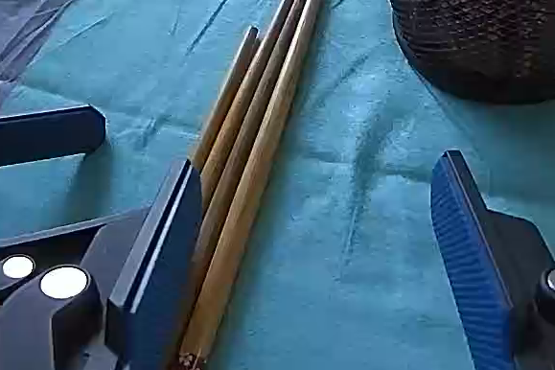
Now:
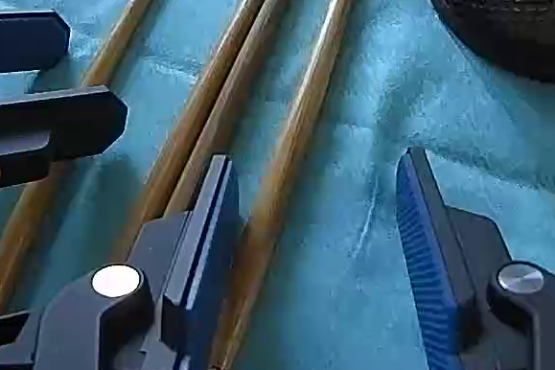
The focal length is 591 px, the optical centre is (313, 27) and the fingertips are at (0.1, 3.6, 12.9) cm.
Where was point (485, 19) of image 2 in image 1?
[440, 60]
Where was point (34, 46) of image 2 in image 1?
[79, 134]
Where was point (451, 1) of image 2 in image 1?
[413, 48]
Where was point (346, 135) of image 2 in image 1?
[333, 171]
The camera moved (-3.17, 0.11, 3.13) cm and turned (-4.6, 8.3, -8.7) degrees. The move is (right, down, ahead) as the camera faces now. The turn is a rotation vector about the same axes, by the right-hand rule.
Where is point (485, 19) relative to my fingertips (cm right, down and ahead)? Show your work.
Same point in image 1: (440, 60)
Lens distortion: small
Corrected for the turn = (440, 60) rotated by (4.6, -8.3, 8.7) degrees = (350, 24)
Parallax in x = 350 − 485 = -135 px
Pixels from centre = 350 − 313 = 37 px
Depth = (focal length × move right − pixels from centre × move ahead) / parallax = (591 × (-3.17) − 37 × 3.13) / (-135) = (-1873.47 − 115.81) / (-135) = -1989.28 / (-135) = 14.7 cm
Right of the camera = (x − centre x) × depth / focal length = (485 − 313) × 14.7 / 591 = 4.3 cm
Down from the camera = (y − centre y) × depth / focal length = (19 − 27) × 14.7 / 591 = -0.2 cm
From the fingertips = (right, down, depth) − fingertips = (4.3, -0.2, 14.7) − (0.1, 3.6, 12.9) = (4.2, -3.8, 1.8) cm
Is that point where the fingertips would close? no
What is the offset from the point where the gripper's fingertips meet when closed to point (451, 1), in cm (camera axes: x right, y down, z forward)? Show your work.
Same point in image 1: (413, 48)
Lens distortion: small
Corrected for the turn = (413, 48) rotated by (4.6, -8.3, 8.7) degrees = (326, 9)
Parallax in x = 326 − 451 = -125 px
Pixels from centre = 326 − 313 = 13 px
Depth = (focal length × move right − pixels from centre × move ahead) / parallax = (591 × (-3.17) − 13 × 3.13) / (-125) = (-1873.47 − 40.69) / (-125) = -1914.16 / (-125) = 15.3 cm
Right of the camera = (x − centre x) × depth / focal length = (451 − 313) × 15.3 / 591 = 3.6 cm
Down from the camera = (y − centre y) × depth / focal length = (1 − 27) × 15.3 / 591 = -0.7 cm
From the fingertips = (right, down, depth) − fingertips = (3.6, -0.7, 15.3) − (0.1, 3.6, 12.9) = (3.5, -4.3, 2.4) cm
Is that point where the fingertips would close? no
